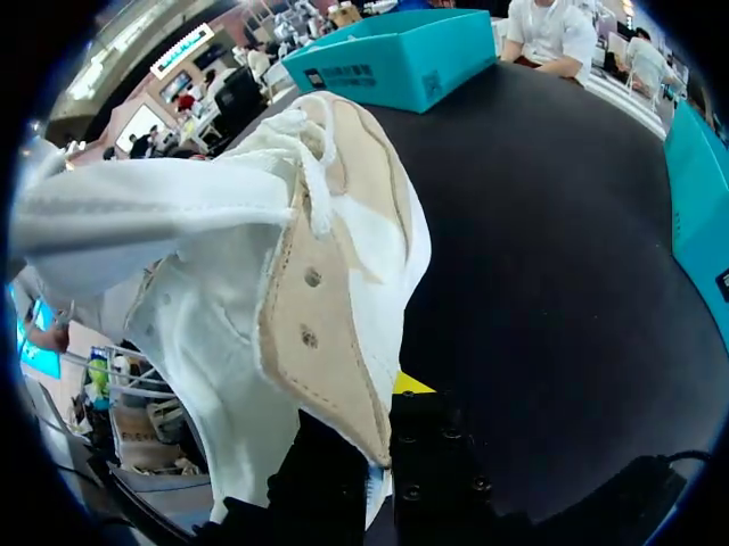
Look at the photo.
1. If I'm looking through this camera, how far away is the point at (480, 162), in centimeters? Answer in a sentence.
Looking through the camera, the point at (480, 162) is about 24.0 centimeters away.
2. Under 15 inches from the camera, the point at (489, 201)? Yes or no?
yes
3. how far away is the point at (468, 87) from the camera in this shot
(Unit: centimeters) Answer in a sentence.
The range from the camera to the point at (468, 87) is 30.0 centimeters.
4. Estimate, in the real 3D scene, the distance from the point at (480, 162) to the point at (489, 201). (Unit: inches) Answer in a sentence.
The real-world distance between the point at (480, 162) and the point at (489, 201) is approximately 2.4 inches.
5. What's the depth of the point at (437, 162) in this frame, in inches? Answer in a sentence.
Looking through the camera, the point at (437, 162) is about 10.2 inches away.
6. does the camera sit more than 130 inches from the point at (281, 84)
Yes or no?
no
